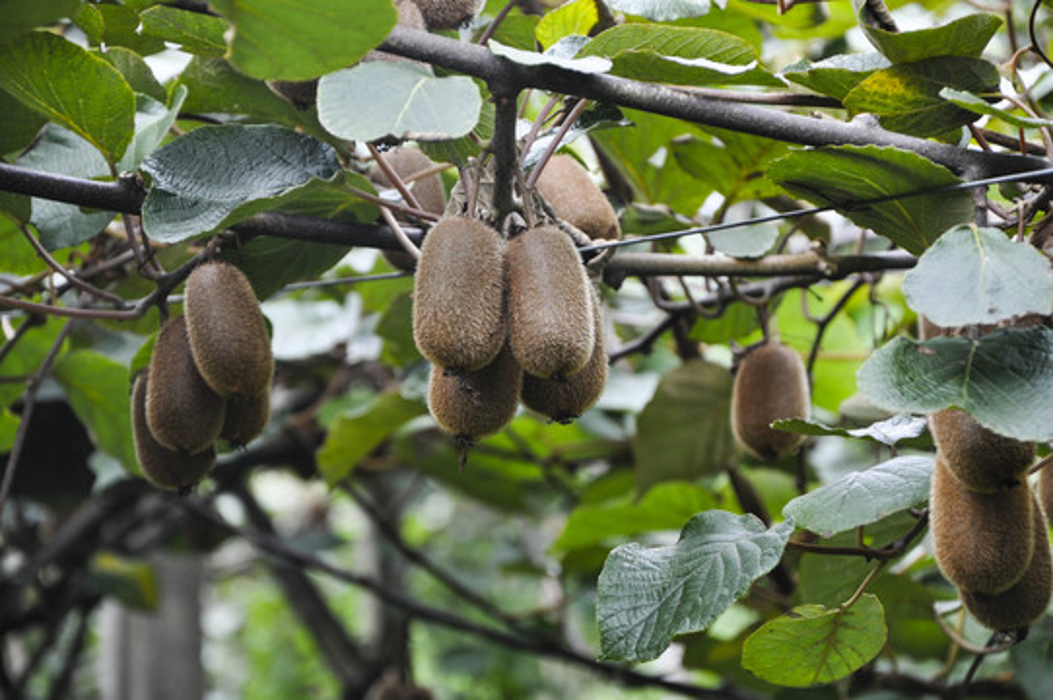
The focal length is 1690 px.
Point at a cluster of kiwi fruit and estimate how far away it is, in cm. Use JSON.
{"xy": [511, 315], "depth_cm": 74.9}
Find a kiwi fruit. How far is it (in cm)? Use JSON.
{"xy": [461, 294], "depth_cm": 73.7}
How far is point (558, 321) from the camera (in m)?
0.732
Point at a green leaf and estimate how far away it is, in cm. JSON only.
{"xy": [877, 181], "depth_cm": 78.7}
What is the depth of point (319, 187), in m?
0.832
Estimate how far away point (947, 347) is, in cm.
74.4
